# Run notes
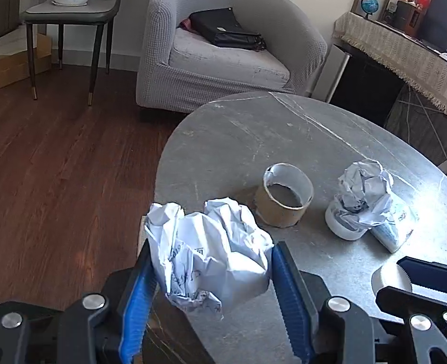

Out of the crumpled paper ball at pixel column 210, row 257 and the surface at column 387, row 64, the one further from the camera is the surface at column 387, row 64.
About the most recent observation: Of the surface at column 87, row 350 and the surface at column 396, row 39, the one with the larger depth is the surface at column 396, row 39.
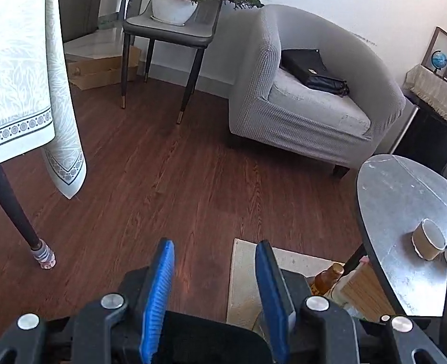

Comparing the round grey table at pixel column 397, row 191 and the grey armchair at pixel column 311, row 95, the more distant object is the grey armchair.
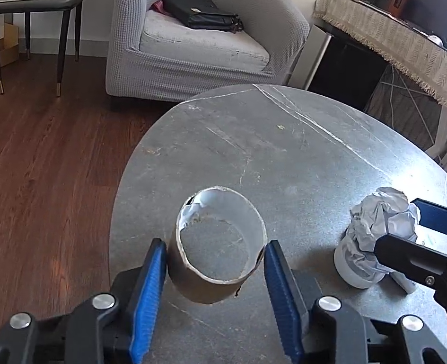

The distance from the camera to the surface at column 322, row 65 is 141.8 cm.
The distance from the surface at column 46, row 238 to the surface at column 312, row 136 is 67.7 cm.
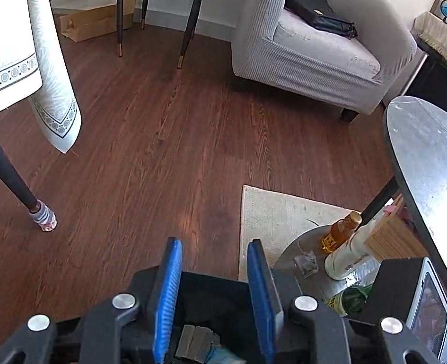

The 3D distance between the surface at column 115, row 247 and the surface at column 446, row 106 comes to 191.9 cm.
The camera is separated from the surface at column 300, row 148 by 108.2 cm.
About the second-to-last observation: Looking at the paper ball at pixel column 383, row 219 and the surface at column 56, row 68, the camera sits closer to the paper ball at pixel column 383, row 219.
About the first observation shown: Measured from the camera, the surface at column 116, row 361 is 6.2 cm away.
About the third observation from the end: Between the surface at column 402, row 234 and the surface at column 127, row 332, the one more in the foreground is the surface at column 127, row 332.
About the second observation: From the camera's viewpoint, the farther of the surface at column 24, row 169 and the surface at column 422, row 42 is the surface at column 422, row 42.
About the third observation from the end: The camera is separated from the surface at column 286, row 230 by 101.6 cm.
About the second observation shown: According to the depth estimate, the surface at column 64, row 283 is 63.2 cm from the camera.
